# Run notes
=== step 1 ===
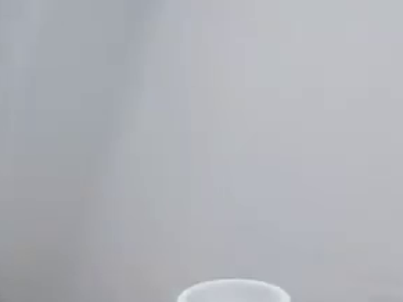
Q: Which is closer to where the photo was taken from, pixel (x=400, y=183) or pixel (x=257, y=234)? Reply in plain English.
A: Between pixel (x=257, y=234) and pixel (x=400, y=183), the nearer to the camera turns out to be pixel (x=400, y=183).
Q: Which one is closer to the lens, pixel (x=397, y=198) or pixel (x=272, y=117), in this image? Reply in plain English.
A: Comparing how far pixel (x=397, y=198) and pixel (x=272, y=117) are from the camera, the nearer is pixel (x=397, y=198).
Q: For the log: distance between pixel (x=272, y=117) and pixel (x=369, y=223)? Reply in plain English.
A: The 3D distance between pixel (x=272, y=117) and pixel (x=369, y=223) comes to 24.8 centimetres.
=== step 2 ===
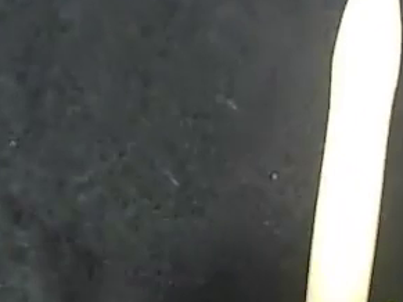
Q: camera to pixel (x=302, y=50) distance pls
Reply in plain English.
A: Pixel (x=302, y=50) appears at a camera distance of 14.0 centimetres.
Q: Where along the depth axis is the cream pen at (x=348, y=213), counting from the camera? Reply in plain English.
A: The estimated depth of the cream pen at (x=348, y=213) from the camera is 12.6 centimetres.
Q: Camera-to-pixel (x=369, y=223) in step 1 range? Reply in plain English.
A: By my estimate, pixel (x=369, y=223) in step 1 is 79.9 centimetres from the camera.
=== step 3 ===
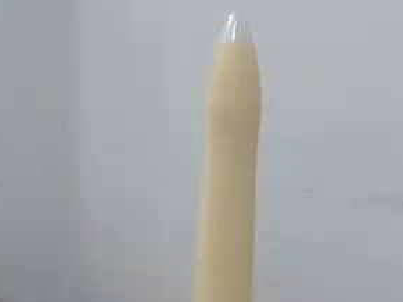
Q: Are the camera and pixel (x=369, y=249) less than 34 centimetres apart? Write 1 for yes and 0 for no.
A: 0
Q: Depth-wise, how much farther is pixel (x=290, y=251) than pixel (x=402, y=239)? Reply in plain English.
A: Behind pixel (x=402, y=239), at a greater camera distance, sits pixel (x=290, y=251), by 16.6 centimetres.
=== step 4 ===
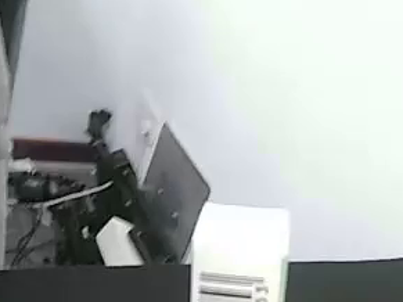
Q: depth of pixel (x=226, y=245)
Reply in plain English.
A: By my estimate, pixel (x=226, y=245) is 12.9 centimetres from the camera.
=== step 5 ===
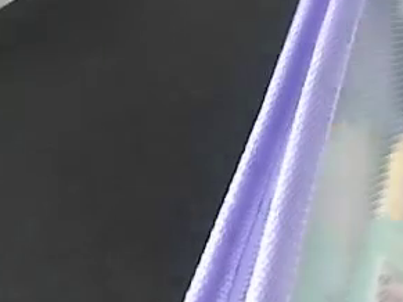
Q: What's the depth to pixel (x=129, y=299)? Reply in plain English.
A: The estimated depth of pixel (x=129, y=299) from the camera is 27.1 centimetres.
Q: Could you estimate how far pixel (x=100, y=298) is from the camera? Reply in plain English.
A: Pixel (x=100, y=298) has a depth from the camera of 27.6 centimetres.
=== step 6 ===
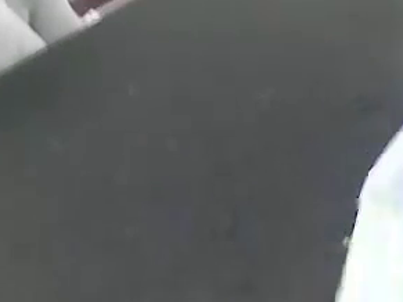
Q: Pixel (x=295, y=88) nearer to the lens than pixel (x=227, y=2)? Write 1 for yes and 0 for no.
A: 1
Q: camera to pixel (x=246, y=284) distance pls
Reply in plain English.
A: Pixel (x=246, y=284) has a depth from the camera of 33.2 centimetres.
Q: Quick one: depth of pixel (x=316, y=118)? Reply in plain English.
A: Pixel (x=316, y=118) sits 39.2 centimetres from the camera.
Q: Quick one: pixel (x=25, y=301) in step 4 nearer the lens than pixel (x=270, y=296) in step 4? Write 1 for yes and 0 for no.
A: 0
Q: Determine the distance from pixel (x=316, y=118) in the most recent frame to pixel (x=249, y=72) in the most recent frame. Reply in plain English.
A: The vector from pixel (x=316, y=118) in the most recent frame to pixel (x=249, y=72) in the most recent frame has a length of 6.5 centimetres.
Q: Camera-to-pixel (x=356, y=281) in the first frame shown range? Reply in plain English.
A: By my estimate, pixel (x=356, y=281) in the first frame shown is 80.4 centimetres from the camera.
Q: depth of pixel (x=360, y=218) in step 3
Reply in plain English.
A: Pixel (x=360, y=218) in step 3 has a depth from the camera of 82.9 centimetres.
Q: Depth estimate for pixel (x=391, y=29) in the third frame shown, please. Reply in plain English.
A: The camera depth at pixel (x=391, y=29) in the third frame shown is 78.6 centimetres.
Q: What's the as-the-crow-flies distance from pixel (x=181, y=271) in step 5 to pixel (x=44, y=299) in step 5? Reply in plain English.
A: Between pixel (x=181, y=271) in step 5 and pixel (x=44, y=299) in step 5, the distance is 6.4 centimetres.
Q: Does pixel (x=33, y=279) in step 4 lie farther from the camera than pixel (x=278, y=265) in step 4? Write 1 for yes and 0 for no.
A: 1
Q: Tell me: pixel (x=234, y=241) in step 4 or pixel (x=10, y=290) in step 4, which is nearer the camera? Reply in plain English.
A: Between pixel (x=10, y=290) in step 4 and pixel (x=234, y=241) in step 4, the nearer to the camera turns out to be pixel (x=234, y=241) in step 4.
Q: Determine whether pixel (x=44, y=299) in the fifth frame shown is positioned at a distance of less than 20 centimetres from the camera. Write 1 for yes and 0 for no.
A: 0
